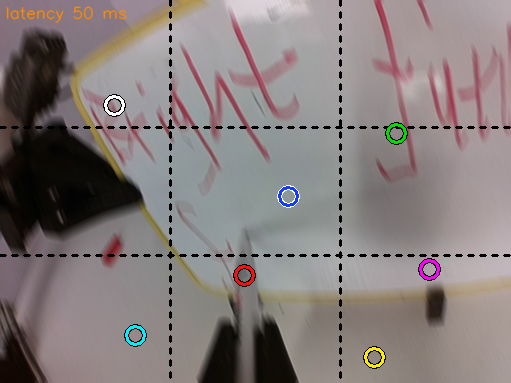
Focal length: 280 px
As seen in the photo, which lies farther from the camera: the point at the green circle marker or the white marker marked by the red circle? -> The white marker marked by the red circle.
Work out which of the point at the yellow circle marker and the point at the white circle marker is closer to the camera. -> The point at the white circle marker.
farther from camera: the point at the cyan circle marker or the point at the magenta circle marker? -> The point at the cyan circle marker.
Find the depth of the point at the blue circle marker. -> 14.4 centimeters.
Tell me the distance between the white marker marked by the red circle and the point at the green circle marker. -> 9.4 centimeters.
